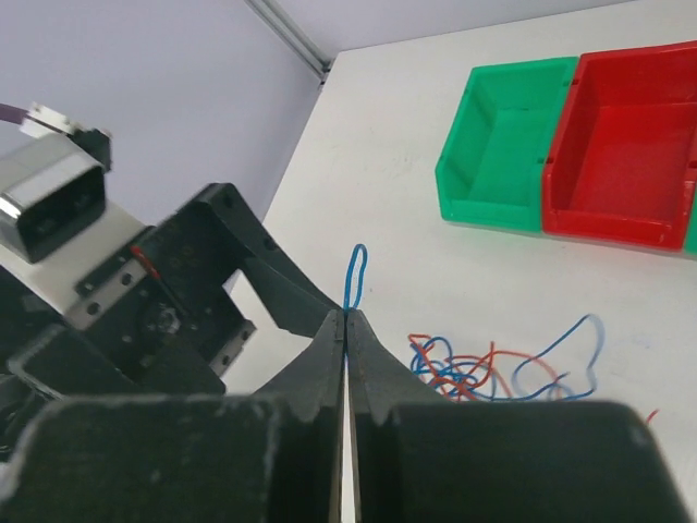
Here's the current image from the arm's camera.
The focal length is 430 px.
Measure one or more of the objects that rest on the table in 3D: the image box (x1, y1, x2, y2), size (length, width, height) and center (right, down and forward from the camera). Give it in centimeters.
- green plastic bin: [436, 58, 578, 232]; [17.8, 11.7, 7.8]; [18.6, -12.5, 49.1] cm

